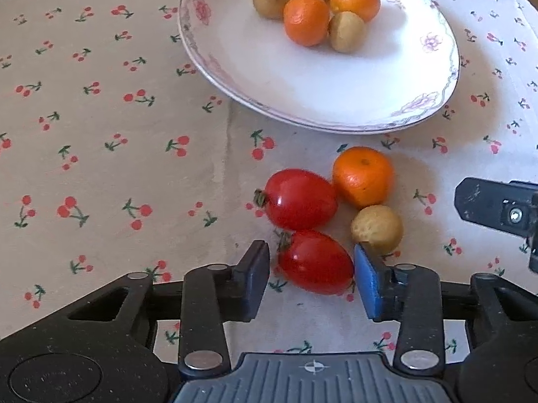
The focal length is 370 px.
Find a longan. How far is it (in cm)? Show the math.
Pixel: (377, 229)
Edge pixels: (356, 214), (400, 242)
Apparent size = sqrt((400 - 356)**2 + (242 - 214)**2) = 52 px
True size ~ 2.6 cm
Distance = focal length * true size / apparent size = 370 * 2.6 / 52 = 18.5 cm
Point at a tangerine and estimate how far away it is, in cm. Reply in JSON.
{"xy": [362, 176], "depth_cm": 18.6}
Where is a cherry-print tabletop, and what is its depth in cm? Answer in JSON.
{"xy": [69, 129], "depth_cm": 17.8}
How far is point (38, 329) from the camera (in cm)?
5.7
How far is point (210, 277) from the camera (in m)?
0.097
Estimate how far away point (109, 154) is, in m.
0.180
